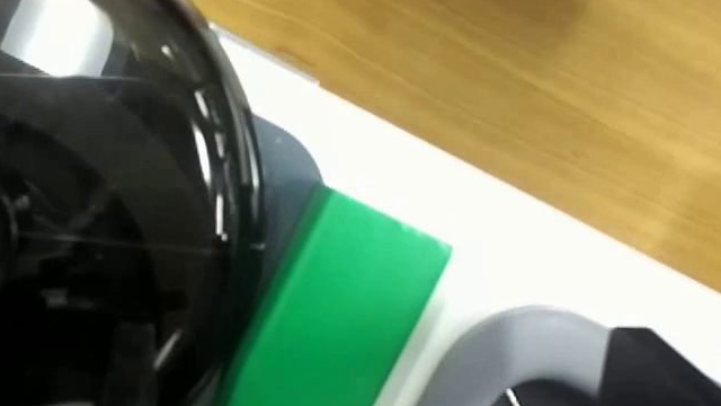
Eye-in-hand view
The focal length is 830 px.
1. I want to know how far the surface at 312,204 is from the camera.
Maybe 0.170m.
2. Along the viewing direction, how far away is the surface at 691,35?
About 0.776m.
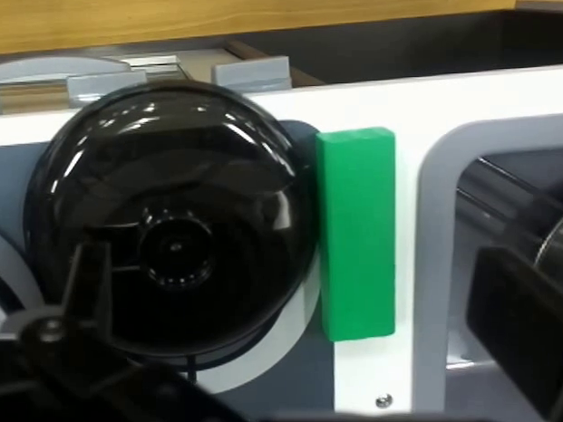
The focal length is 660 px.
3. I want to know how far the black lid at 151,148 is from the camera.
Maybe 0.256m.
4. Along the viewing direction, how far away is the green block at 359,234?
About 0.283m.
